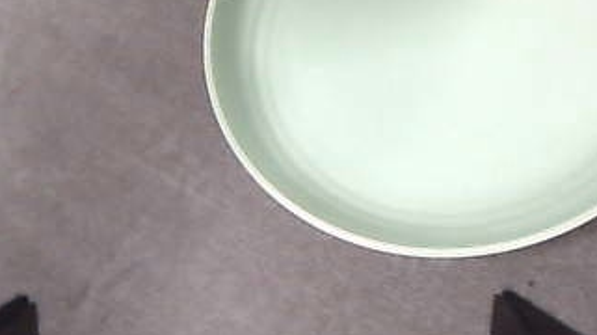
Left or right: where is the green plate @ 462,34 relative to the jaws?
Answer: Right
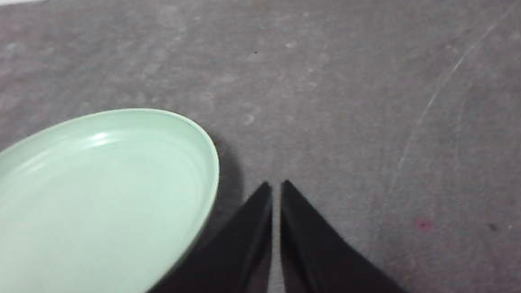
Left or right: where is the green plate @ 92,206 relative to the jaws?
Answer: Left
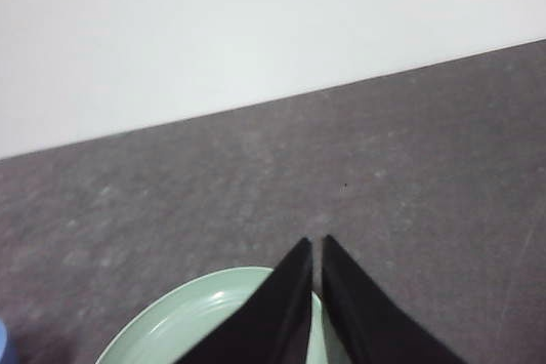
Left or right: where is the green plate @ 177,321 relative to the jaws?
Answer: Left
